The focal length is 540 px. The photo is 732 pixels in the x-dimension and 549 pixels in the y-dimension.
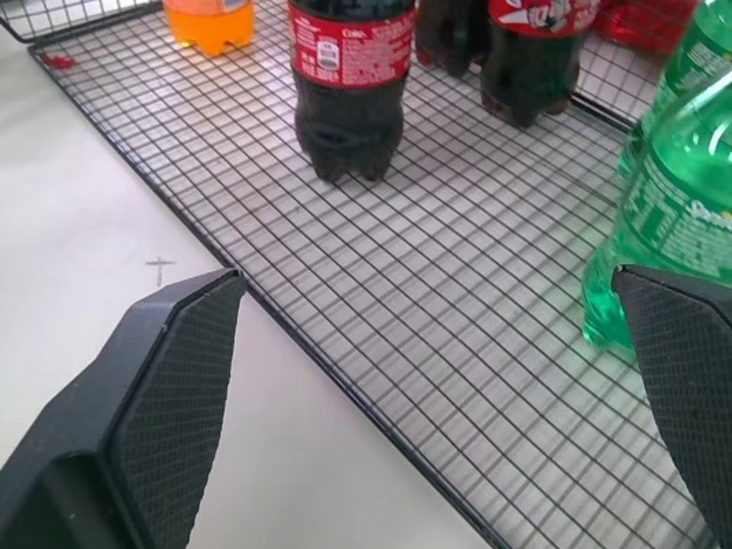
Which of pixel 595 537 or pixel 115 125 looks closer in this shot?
pixel 595 537

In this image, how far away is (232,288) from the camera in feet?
0.310

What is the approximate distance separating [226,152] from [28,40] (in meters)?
0.203

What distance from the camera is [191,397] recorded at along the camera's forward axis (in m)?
0.077

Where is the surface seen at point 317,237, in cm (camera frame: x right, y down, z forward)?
(-2.6, -2.0, 28.8)

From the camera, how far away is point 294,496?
0.206 m

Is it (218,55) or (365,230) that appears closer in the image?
(365,230)

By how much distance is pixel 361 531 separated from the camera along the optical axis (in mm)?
199

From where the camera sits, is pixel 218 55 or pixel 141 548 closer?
pixel 141 548

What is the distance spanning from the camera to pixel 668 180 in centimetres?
18.1

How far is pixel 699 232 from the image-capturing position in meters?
0.181

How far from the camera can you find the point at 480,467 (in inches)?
8.46

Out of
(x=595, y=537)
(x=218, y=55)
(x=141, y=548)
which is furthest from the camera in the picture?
(x=218, y=55)

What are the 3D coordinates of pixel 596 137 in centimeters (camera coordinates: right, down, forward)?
(15.4, -9.2, 35.4)

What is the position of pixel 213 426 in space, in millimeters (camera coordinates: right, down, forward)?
(-23, 23, 84)

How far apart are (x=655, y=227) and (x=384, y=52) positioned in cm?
14.6

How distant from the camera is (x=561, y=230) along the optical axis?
0.982ft

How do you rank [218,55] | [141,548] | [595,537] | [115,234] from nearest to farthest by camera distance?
[141,548]
[595,537]
[115,234]
[218,55]

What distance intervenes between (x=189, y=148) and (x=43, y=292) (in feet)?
0.393

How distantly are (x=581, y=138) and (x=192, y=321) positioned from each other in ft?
1.102

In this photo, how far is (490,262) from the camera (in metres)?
0.282

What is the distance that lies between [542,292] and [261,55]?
0.895ft

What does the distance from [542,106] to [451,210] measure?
0.104 metres
